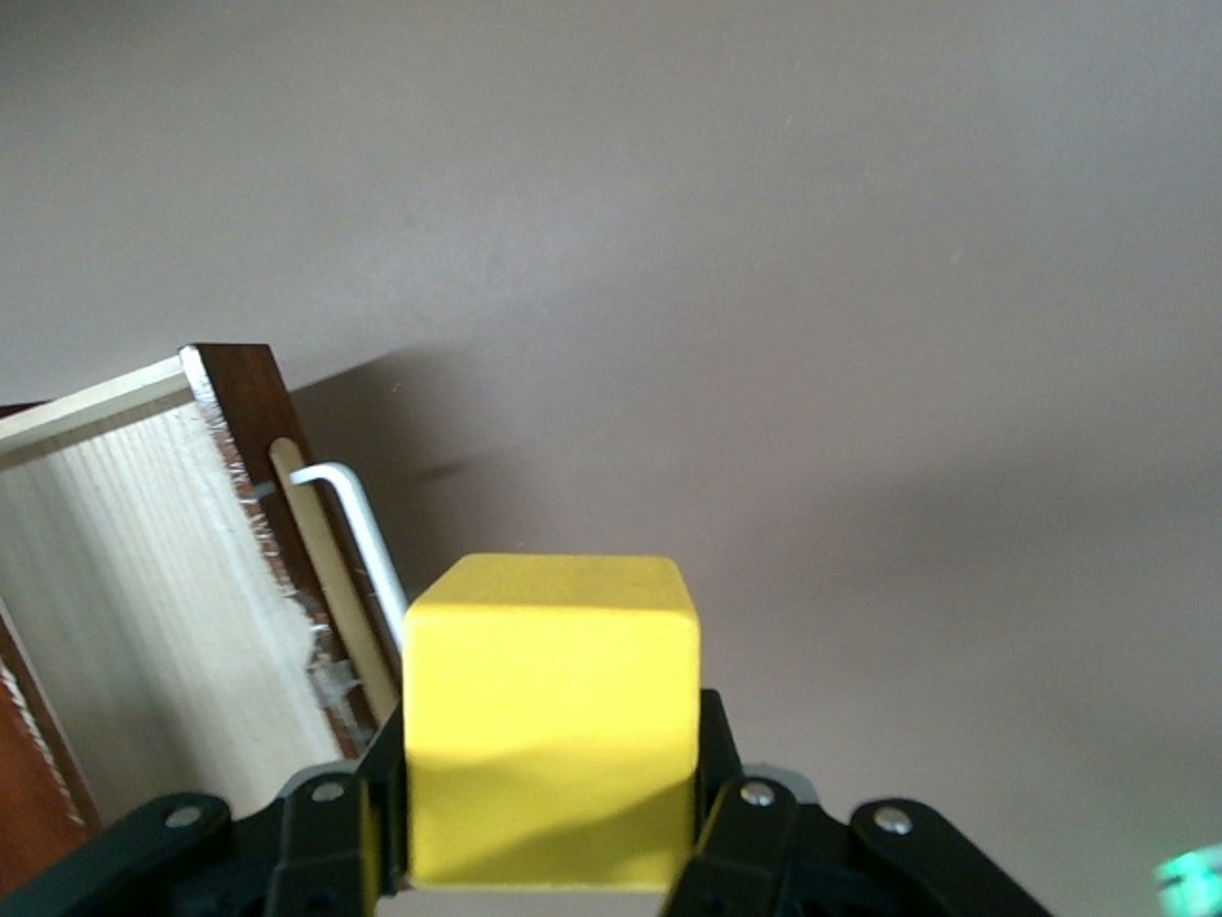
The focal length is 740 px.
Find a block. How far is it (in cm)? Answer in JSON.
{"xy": [548, 715], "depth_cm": 12.8}
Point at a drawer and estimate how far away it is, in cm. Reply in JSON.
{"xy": [136, 593], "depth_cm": 48.0}
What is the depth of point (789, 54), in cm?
48.8
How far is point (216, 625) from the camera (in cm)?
48.1
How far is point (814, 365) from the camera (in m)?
0.522
